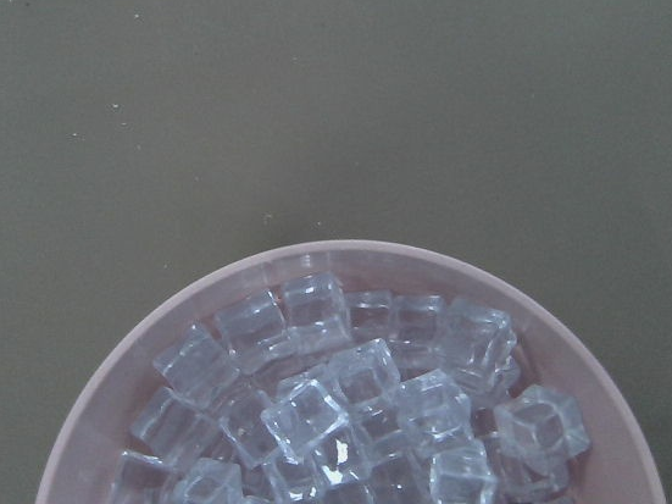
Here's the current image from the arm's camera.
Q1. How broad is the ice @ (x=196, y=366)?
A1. Measured across, the ice @ (x=196, y=366) comes to 2 centimetres.

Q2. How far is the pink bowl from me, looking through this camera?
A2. The pink bowl appears at a camera distance of 19 centimetres.

